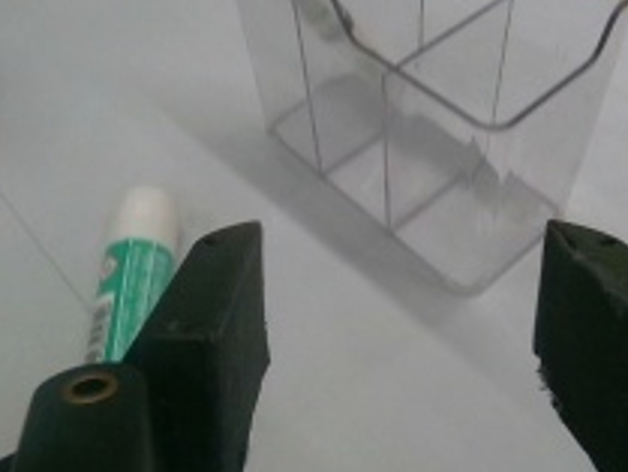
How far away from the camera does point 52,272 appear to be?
0.266 meters

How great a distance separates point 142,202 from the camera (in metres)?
0.249

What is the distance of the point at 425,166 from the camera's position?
0.663ft

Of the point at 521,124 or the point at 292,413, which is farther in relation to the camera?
the point at 292,413

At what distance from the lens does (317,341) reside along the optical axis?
0.234 meters

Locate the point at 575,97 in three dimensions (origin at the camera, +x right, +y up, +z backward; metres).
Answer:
(0.076, 0.040, -0.185)

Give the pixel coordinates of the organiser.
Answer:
[431, 88]

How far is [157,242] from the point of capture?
24.0cm

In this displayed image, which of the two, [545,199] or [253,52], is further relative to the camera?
[253,52]

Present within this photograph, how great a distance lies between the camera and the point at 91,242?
273 mm

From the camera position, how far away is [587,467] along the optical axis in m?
0.198

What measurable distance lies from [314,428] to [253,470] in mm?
23

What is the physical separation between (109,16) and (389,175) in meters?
0.221

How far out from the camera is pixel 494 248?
0.731 ft

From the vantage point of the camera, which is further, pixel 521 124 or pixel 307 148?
pixel 307 148

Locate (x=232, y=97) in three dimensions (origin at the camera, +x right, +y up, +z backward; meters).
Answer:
(-0.038, 0.066, -0.315)

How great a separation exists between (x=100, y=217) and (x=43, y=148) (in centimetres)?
5.6

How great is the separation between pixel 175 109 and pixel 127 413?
0.266 metres
